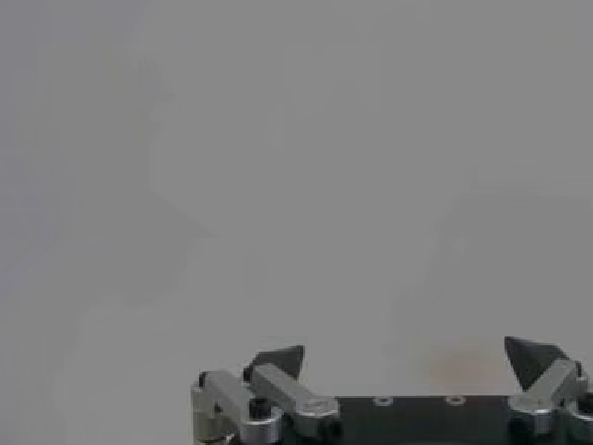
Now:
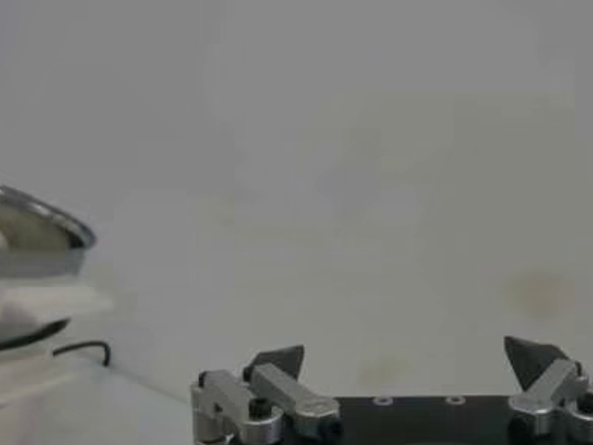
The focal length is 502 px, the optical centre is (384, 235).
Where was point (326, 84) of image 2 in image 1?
[232, 155]
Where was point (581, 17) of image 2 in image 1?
[493, 90]
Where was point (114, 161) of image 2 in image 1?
out of view
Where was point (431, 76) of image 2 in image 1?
[342, 148]
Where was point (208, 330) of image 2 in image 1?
[99, 424]
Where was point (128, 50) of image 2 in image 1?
[17, 117]
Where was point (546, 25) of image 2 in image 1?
[458, 97]
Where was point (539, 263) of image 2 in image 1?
[458, 342]
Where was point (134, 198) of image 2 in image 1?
[19, 276]
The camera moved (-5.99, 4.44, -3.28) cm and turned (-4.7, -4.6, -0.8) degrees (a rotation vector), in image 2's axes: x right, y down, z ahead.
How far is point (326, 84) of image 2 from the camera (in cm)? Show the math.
Match in image 1: (232, 155)
Lens distortion: small
Corrected for the turn = (232, 155) rotated by (4.7, 4.6, 0.8) degrees = (274, 112)
Shift in x = 274 - 326 = -52 px
Pixels from centre = 274 - 384 = -110 px
Depth = (focal length * move right - pixels from centre * move ahead) / shift = (502 * (-5.99) - (-110) * (-3.28)) / (-52) = (-3006.98 - 360.8) / (-52) = -3367.78 / (-52) = 64.8 cm
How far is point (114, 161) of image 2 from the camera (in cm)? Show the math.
Match in image 1: out of view, so can't triangulate
Estimated depth: about 69.4 cm
